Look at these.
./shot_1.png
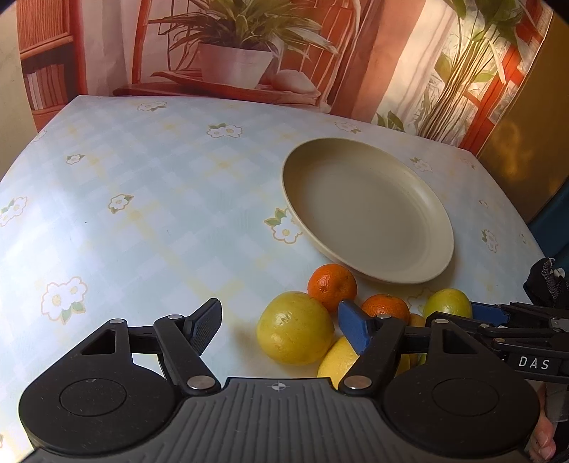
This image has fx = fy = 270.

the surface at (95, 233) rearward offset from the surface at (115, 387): 139 mm
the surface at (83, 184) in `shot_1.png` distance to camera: 217 mm
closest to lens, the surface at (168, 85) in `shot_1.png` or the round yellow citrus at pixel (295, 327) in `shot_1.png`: The round yellow citrus at pixel (295, 327) in `shot_1.png`
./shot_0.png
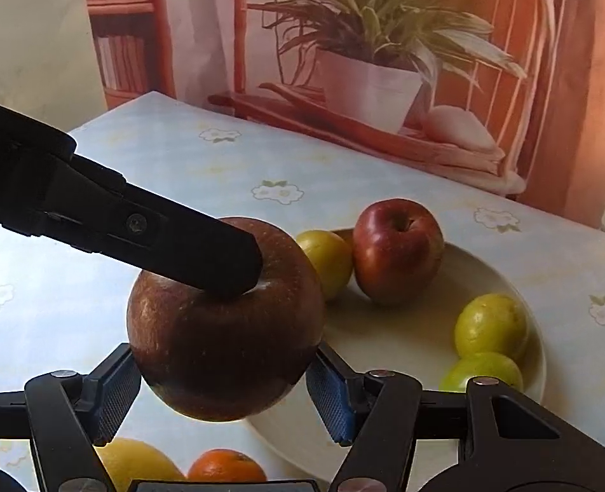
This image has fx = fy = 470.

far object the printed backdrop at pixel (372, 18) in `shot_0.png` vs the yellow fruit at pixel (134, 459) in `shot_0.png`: The printed backdrop
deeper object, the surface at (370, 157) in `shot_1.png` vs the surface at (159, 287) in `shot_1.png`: The surface at (370, 157) in `shot_1.png`
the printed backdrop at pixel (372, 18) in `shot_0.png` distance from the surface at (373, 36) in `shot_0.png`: 22 mm
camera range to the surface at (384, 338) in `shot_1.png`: 83 mm
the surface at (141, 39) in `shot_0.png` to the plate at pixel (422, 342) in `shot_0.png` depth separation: 388 mm
